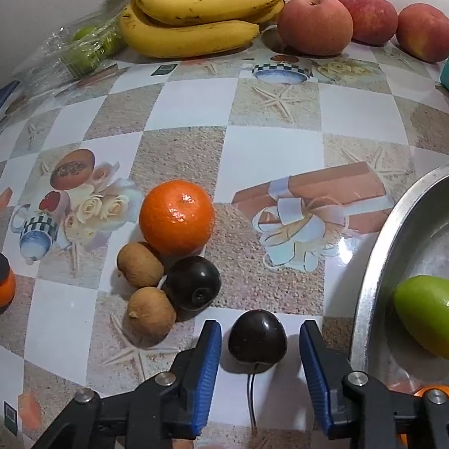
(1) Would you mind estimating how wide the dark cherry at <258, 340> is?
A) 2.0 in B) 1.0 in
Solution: B) 1.0 in
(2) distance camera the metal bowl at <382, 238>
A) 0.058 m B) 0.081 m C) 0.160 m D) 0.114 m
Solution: D) 0.114 m
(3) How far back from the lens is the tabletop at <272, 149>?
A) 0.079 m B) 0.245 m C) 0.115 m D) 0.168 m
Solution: D) 0.168 m
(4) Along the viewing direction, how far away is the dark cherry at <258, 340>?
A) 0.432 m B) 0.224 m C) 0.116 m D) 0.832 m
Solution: C) 0.116 m
